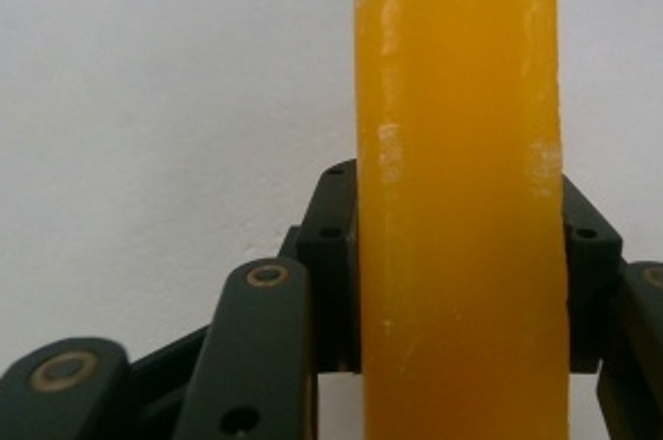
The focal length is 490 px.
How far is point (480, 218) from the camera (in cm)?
7.8
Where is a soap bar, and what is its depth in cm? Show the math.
Location: (459, 237)
Edge pixels: (360, 229), (562, 224)
Size in the image = √((562 - 360)² + (229 - 224)²) = 202 px
Real size ≈ 3.3 cm
Depth = focal length × real size / size in the image = 490 × 3.3 / 202 = 8.0 cm
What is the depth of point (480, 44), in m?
0.078
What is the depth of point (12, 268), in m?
0.144
